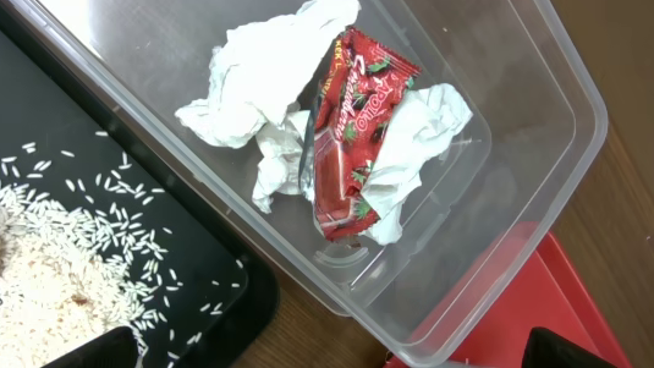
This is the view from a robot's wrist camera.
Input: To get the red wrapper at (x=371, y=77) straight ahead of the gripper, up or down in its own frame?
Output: up
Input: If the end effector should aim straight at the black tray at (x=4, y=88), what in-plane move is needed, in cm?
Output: left 16.9 cm, up 3.9 cm
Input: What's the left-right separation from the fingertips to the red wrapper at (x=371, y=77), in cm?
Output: right 2.3 cm
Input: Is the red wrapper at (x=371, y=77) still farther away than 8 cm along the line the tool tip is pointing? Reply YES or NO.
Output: YES
